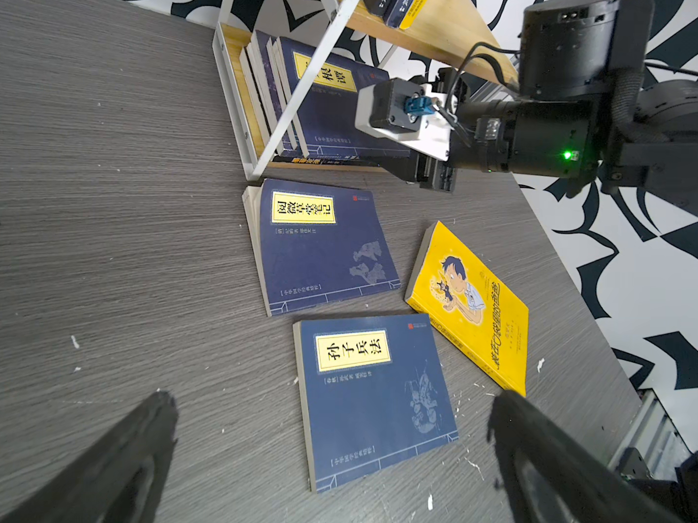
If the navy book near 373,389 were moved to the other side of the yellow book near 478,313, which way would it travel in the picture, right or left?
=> Right
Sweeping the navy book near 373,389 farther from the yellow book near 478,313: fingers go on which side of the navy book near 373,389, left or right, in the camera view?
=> Right
